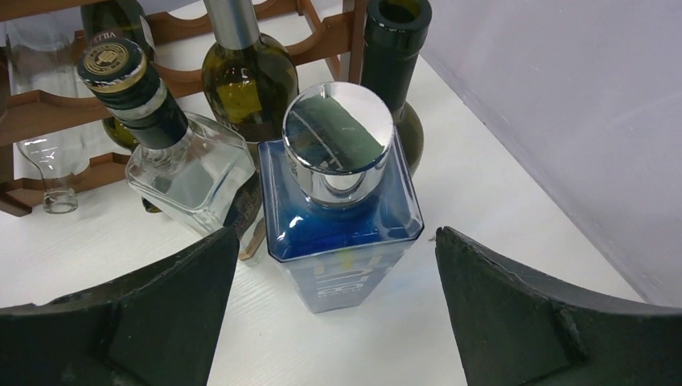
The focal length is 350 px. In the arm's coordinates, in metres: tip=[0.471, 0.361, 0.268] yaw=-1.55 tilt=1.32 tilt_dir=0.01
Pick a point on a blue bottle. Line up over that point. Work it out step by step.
Blue bottle: at (341, 209)
Spot straight below the gripper: (335, 233)
Error right in the picture ≈ 0.001 m
Error up in the picture ≈ 0.000 m
Picture right, in the arm's axes = (cos(yaw), sin(yaw)) = (cos(-1.55), sin(-1.55)) = (0.021, -1.000)
Picture up, in the arm's axes = (-sin(yaw), cos(yaw)) = (1.000, 0.021)
Move = error right · picture right + error up · picture up = 0.001 · (0.021, -1.000) + 0.000 · (1.000, 0.021) = (0.000, -0.001) m
Goal = tip + move = (0.471, 0.361) + (0.000, -0.001) = (0.471, 0.360) m
Distance to move = √(0.000² + (-0.001)²) = 0.001 m
Lined up already (within 0.02 m)? 0.001 < 0.02, so yes
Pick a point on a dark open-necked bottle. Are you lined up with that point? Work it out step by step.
Dark open-necked bottle: at (394, 65)
Spot straight below the gripper: (335, 233)
Error right in the picture ≈ 0.027 m
Error up in the picture ≈ 0.077 m
Picture right, in the arm's axes = (cos(yaw), sin(yaw)) = (cos(-1.55), sin(-1.55)) = (0.021, -1.000)
Picture up, in the arm's axes = (-sin(yaw), cos(yaw)) = (1.000, 0.021)
Move = error right · picture right + error up · picture up = 0.027 · (0.021, -1.000) + 0.077 · (1.000, 0.021) = (0.078, -0.025) m
Goal = tip + move = (0.471, 0.361) + (0.078, -0.025) = (0.549, 0.336) m
Distance to move = √(0.078² + (-0.025)²) = 0.082 m
Lined up (within 0.02 m)? 0.082 ≥ 0.02, so no
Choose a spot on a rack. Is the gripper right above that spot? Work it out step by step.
Rack: at (49, 105)
Spot straight below the gripper: (335, 233)
Error right in the picture ≈ -0.243 m
Error up in the picture ≈ 0.146 m
Picture right, in the arm's axes = (cos(yaw), sin(yaw)) = (cos(-1.55), sin(-1.55)) = (0.021, -1.000)
Picture up, in the arm's axes = (-sin(yaw), cos(yaw)) = (1.000, 0.021)
Move = error right · picture right + error up · picture up = -0.243 · (0.021, -1.000) + 0.146 · (1.000, 0.021) = (0.141, 0.246) m
Goal = tip + move = (0.471, 0.361) + (0.141, 0.246) = (0.612, 0.607) m
Distance to move = √(0.141² + 0.246²) = 0.284 m
Lined up (within 0.02 m)? 0.284 ≥ 0.02, so no
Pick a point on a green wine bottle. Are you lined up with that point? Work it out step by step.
Green wine bottle: at (244, 76)
Spot straight below the gripper: (335, 233)
Error right in the picture ≈ -0.061 m
Error up in the picture ≈ 0.128 m
Picture right, in the arm's axes = (cos(yaw), sin(yaw)) = (cos(-1.55), sin(-1.55)) = (0.021, -1.000)
Picture up, in the arm's axes = (-sin(yaw), cos(yaw)) = (1.000, 0.021)
Move = error right · picture right + error up · picture up = -0.061 · (0.021, -1.000) + 0.128 · (1.000, 0.021) = (0.127, 0.064) m
Goal = tip + move = (0.471, 0.361) + (0.127, 0.064) = (0.598, 0.425) m
Distance to move = √(0.127² + 0.064²) = 0.142 m
Lined up (within 0.02 m)? 0.142 ≥ 0.02, so no
